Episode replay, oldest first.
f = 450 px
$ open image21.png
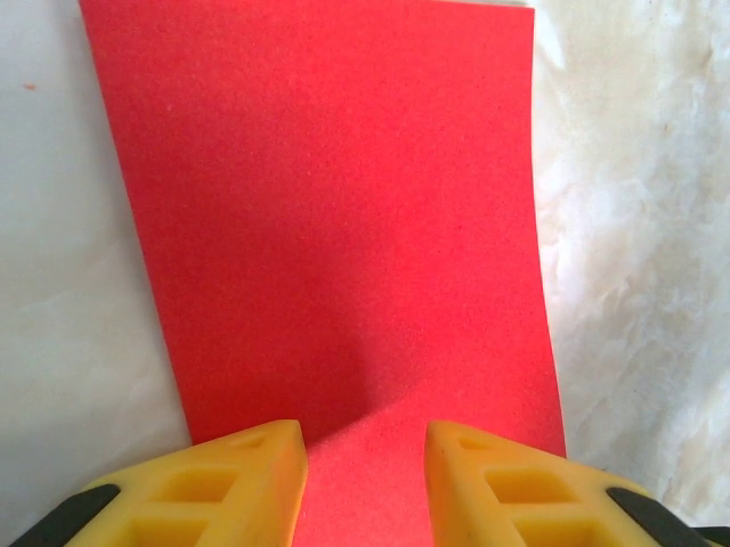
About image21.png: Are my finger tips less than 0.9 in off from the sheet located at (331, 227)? Nope
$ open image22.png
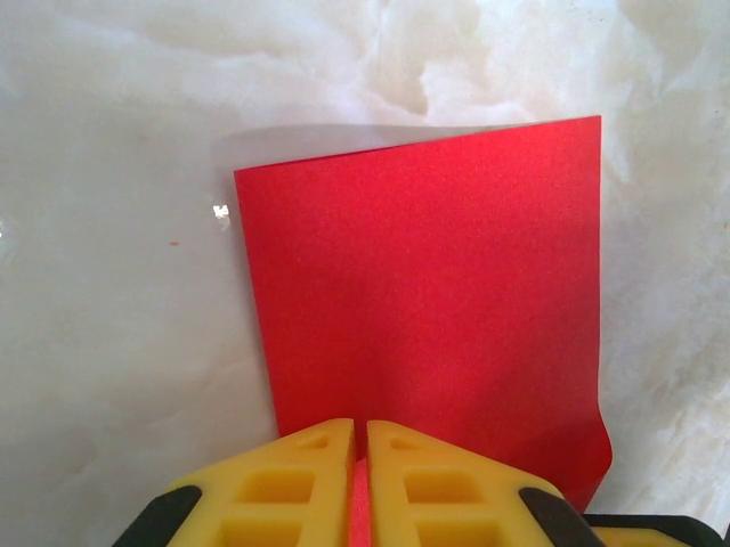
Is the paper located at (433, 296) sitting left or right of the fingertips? My answer: right.
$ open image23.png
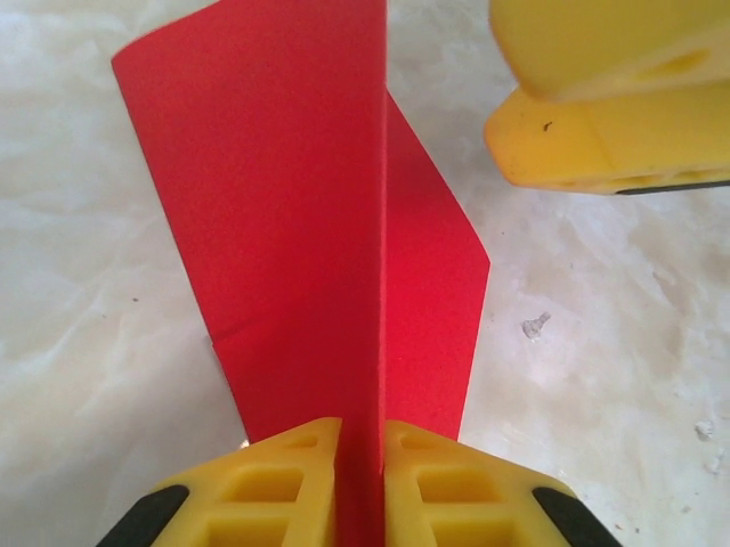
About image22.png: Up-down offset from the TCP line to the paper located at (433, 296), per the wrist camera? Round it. Should be 1 in up.
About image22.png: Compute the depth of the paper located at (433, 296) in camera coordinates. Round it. The camera is 4 in from the paper located at (433, 296).
